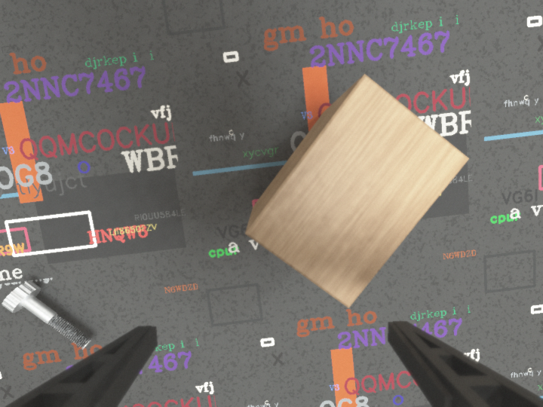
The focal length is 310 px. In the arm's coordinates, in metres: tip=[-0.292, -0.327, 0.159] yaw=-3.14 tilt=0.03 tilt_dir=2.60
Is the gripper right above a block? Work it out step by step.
Block: pixel (353, 190)
Where the gripper would land: (268, 242)
Error right in the image ≈ 0.033 m
Error up in the image ≈ 0.041 m
Image right, in the arm's axes = (cos(yaw), sin(yaw)) = (cos(-3.14), sin(-3.14)) = (-1.000, -0.002)
Image up, in the arm's axes = (-sin(yaw), cos(yaw)) = (0.002, -1.000)
Move = error right × image right + error up × image up = 0.033 × (-1.000, -0.002) + 0.041 × (0.002, -1.000) = (-0.033, -0.041) m
New position = tip + move = (-0.292, -0.327) + (-0.033, -0.041) = (-0.325, -0.368) m
Distance to move = √((-0.033)² + (-0.041)²) = 0.053 m
Lined up (within 0.02 m)? 0.053 ≥ 0.02, so no
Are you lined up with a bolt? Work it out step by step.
Bolt: pixel (43, 311)
Where the gripper would land: (268, 242)
Error right in the image ≈ -0.146 m
Error up in the image ≈ -0.039 m
Image right, in the arm's axes = (cos(yaw), sin(yaw)) = (cos(-3.14), sin(-3.14)) = (-1.000, -0.002)
Image up, in the arm's axes = (-sin(yaw), cos(yaw)) = (0.002, -1.000)
Move = error right × image right + error up × image up = -0.146 × (-1.000, -0.002) + (-0.039) × (0.002, -1.000) = (0.146, 0.039) m
New position = tip + move = (-0.292, -0.327) + (0.146, 0.039) = (-0.146, -0.288) m
Distance to move = √(0.146² + 0.039²) = 0.151 m
Lined up (within 0.02 m)? 0.151 ≥ 0.02, so no
